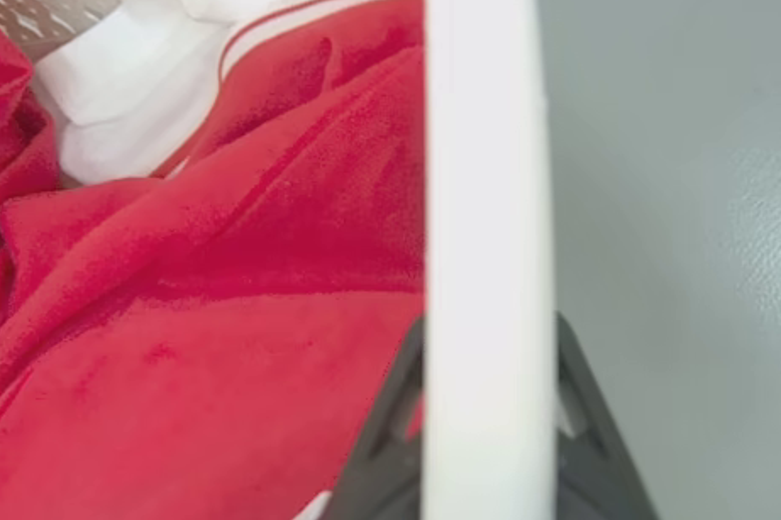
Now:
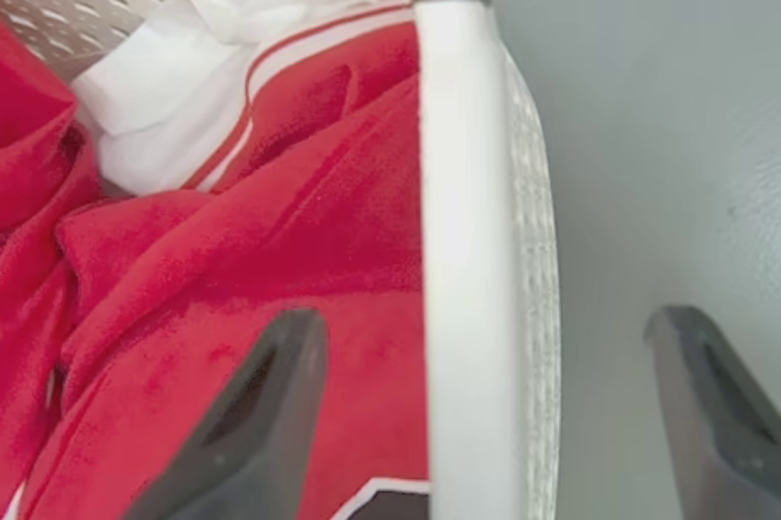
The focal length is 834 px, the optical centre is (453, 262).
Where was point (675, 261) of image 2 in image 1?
[671, 138]
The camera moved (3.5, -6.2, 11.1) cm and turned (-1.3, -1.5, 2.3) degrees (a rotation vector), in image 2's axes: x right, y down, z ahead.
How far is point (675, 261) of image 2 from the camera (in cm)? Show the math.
Match in image 1: (671, 138)
Lens distortion: small
Corrected for the turn = (671, 138) rotated by (1.3, 1.5, -2.3) degrees = (690, 108)
Parallax in y = 108 - 261 = -153 px
Pixels from centre = 108 - 262 = -154 px
Depth = (focal length * move down - pixels from centre * move ahead) / parallax = (834 * (-6.2) - (-154) * 11.1) / (-153) = (-5170.8 - (-1709.4)) / (-153) = -3461.4 / (-153) = 22.6 cm
